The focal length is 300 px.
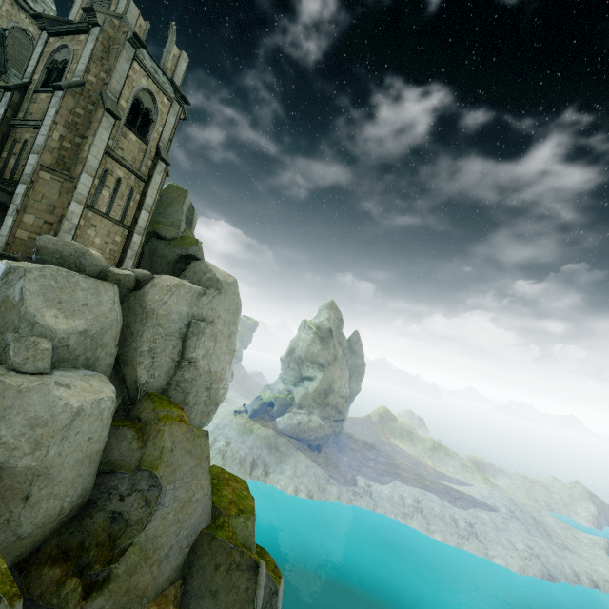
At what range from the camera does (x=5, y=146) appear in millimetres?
17219

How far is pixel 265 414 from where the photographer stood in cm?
5709

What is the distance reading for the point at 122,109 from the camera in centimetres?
1805

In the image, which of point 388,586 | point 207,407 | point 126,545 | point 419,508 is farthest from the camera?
point 419,508

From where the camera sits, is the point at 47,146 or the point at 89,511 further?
the point at 47,146

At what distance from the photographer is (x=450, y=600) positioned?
3375 cm

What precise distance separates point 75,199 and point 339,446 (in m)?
56.8

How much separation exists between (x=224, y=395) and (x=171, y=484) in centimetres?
786

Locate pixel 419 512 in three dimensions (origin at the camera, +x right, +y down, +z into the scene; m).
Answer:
(17.47, 31.69, 46.41)

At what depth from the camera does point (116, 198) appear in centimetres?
1883

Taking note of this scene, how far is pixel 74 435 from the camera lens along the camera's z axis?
11289mm

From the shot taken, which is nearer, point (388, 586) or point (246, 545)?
point (246, 545)

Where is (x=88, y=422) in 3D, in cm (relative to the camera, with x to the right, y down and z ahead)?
(-838, 457, 1184)

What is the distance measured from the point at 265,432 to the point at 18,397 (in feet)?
152

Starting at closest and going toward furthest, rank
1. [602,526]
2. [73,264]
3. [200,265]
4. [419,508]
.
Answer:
[73,264] → [200,265] → [419,508] → [602,526]

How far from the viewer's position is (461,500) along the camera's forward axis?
50.9 meters

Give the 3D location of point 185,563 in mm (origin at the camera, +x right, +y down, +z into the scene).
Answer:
(-5586, 12128, 14242)

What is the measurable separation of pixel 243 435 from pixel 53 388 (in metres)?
44.7

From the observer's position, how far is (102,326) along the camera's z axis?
14492 mm

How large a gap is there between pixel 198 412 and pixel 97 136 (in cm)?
1688

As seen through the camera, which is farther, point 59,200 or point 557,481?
point 557,481

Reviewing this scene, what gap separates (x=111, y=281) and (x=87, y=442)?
26.5 feet

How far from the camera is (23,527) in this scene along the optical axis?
10.4m
